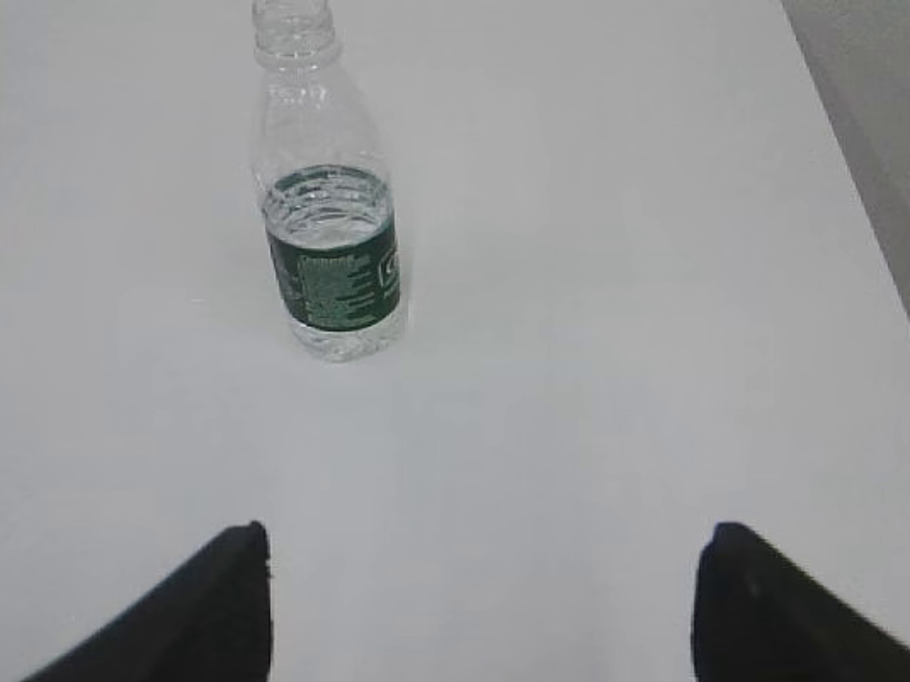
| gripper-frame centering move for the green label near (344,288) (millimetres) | left: 56, down: 47 |
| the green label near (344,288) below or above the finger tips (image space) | above |
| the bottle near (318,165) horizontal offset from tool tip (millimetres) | left: 61 |
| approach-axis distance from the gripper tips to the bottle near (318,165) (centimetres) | 25.5 |
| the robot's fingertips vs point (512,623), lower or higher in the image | higher |
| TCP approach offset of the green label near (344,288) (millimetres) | 264 |
